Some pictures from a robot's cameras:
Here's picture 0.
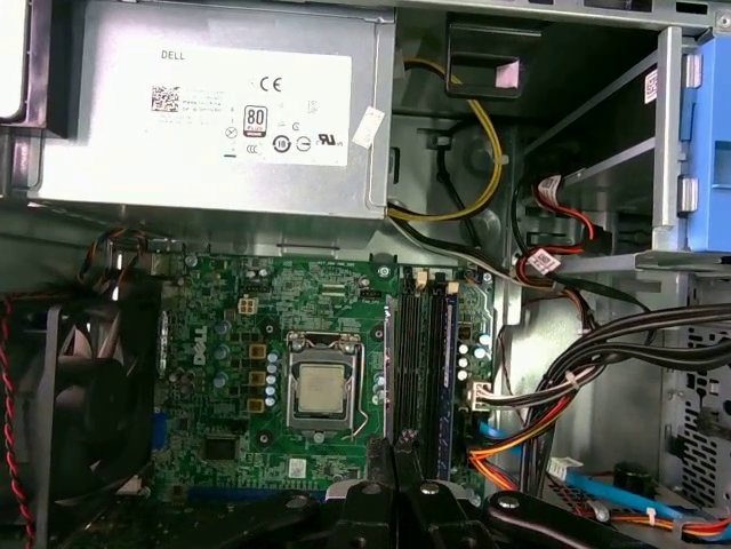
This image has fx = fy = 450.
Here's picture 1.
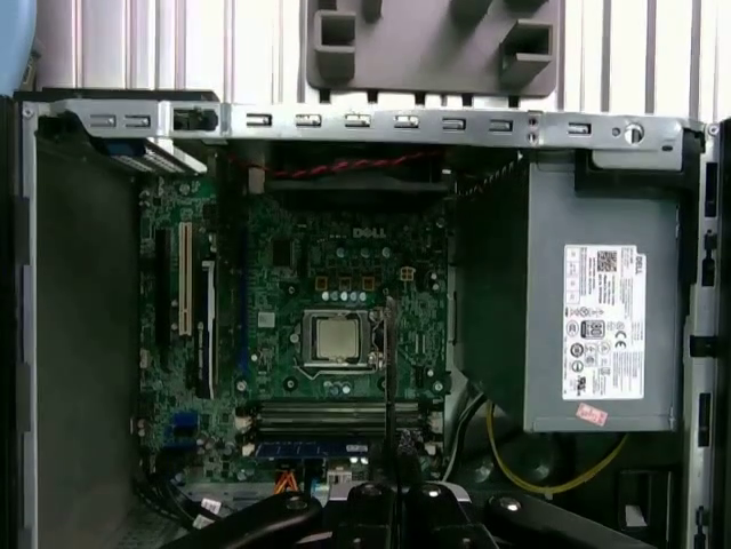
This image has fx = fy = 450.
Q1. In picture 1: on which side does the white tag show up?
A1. left

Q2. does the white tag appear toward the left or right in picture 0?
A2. right

